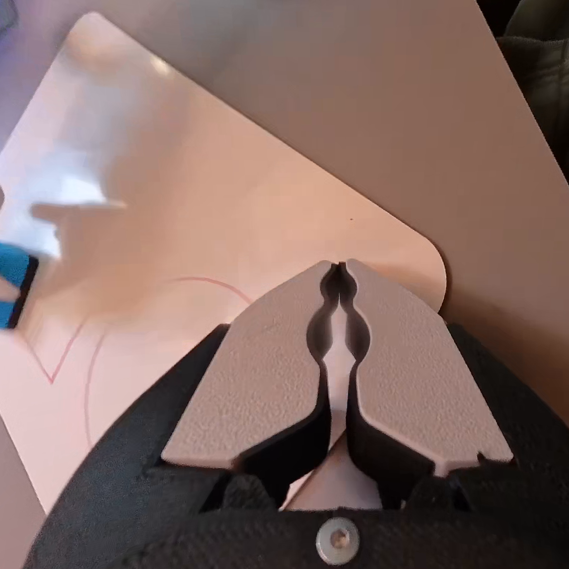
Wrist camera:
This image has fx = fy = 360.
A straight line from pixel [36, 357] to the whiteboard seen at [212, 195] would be 15 cm long.
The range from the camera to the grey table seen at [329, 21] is 17 cm.
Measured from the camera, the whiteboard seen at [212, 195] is 19 cm away.
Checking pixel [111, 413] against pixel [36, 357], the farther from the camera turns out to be pixel [36, 357].
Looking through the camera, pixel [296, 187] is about 17 cm away.
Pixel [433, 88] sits 14 cm from the camera.
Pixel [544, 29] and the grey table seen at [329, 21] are 11 cm apart.
